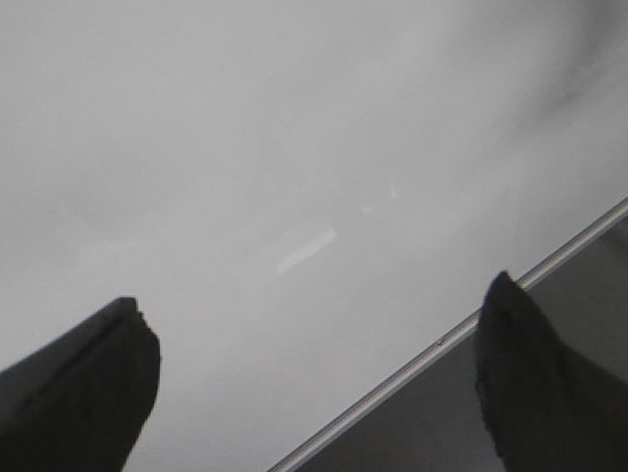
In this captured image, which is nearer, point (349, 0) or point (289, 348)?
point (349, 0)

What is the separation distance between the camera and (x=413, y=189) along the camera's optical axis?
389 millimetres

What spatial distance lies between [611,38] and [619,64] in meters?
0.025

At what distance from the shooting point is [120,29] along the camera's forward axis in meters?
0.271

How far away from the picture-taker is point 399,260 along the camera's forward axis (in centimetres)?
41.0

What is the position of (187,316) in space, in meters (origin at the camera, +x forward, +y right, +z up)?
(0.354, -0.079, -0.050)

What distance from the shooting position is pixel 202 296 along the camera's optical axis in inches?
13.88

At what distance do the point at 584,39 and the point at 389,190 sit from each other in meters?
0.179

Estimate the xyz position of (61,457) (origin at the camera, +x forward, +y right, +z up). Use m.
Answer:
(0.081, -0.036, -0.031)

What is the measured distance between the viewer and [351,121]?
34.7 centimetres

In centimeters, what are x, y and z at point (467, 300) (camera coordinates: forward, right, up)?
(46.0, 12.5, -5.2)

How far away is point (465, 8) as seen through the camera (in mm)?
347

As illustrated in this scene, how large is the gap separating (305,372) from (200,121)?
0.668ft

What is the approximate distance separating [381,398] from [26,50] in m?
0.351

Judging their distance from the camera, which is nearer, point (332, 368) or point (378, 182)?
point (378, 182)

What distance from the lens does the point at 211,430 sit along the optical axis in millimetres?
400

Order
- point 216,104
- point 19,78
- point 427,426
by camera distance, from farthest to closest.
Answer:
1. point 427,426
2. point 216,104
3. point 19,78

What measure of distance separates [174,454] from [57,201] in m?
0.200

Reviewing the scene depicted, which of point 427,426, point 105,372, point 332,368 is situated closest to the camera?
point 105,372

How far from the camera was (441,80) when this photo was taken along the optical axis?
0.362 meters

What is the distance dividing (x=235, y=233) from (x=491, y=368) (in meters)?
0.254

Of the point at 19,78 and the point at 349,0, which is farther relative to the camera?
the point at 349,0

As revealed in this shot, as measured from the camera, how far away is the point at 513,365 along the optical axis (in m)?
0.097
